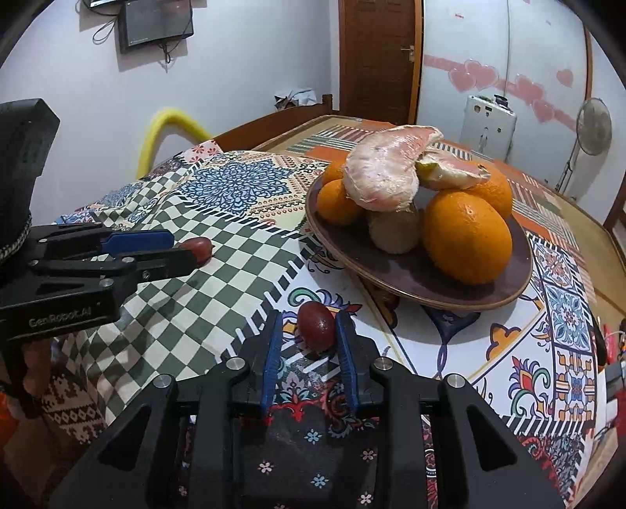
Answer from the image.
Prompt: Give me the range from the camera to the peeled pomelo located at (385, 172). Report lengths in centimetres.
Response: 12.0 centimetres

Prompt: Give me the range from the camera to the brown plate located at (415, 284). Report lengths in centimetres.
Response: 13.0 centimetres

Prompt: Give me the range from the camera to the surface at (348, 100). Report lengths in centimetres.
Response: 229.6 centimetres

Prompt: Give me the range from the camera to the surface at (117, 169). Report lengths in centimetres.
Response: 83.4 centimetres

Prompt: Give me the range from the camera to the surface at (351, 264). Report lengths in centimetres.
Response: 12.8 centimetres

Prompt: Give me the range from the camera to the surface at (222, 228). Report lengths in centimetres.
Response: 20.0 centimetres

